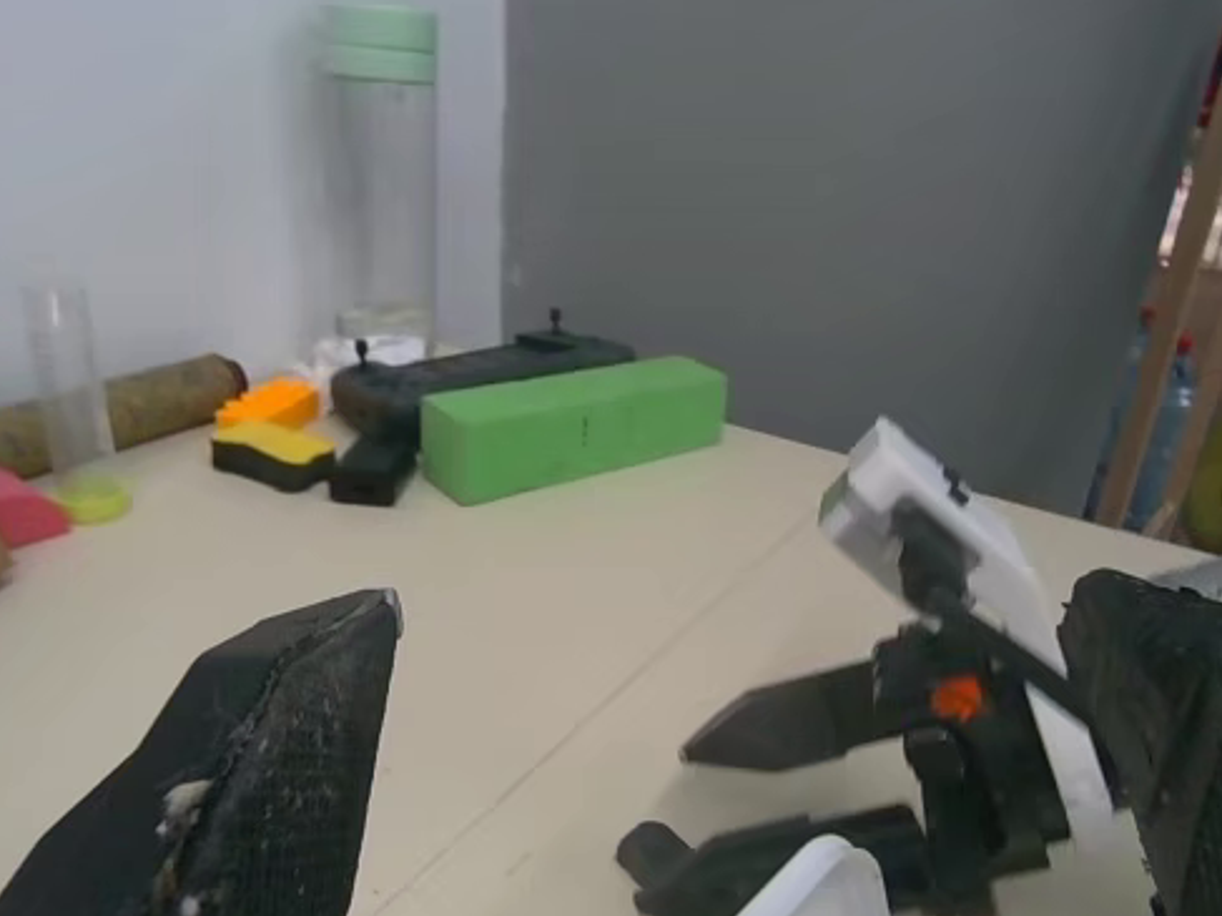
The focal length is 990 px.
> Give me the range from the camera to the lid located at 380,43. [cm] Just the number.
65.1
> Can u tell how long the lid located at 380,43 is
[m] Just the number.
0.071
